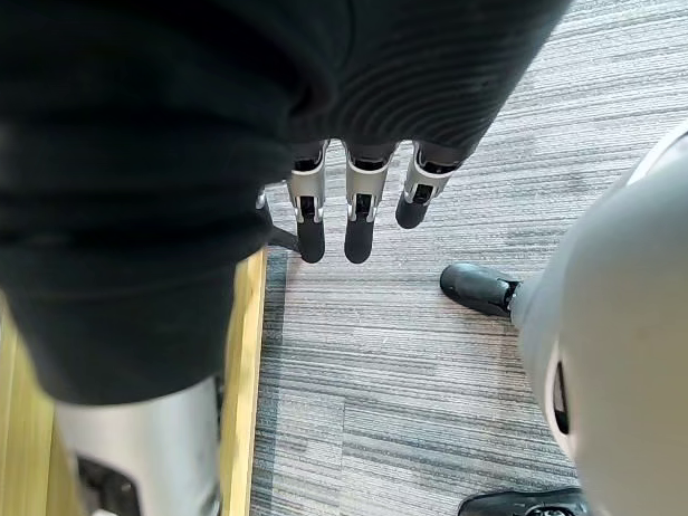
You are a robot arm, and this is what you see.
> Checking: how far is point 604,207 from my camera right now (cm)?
About 14.3 centimeters
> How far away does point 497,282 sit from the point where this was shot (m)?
About 0.502 meters
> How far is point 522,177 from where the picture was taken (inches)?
About 21.0 inches
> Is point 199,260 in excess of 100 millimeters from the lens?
No
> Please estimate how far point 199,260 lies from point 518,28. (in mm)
About 61 millimeters
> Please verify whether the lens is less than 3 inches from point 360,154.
No
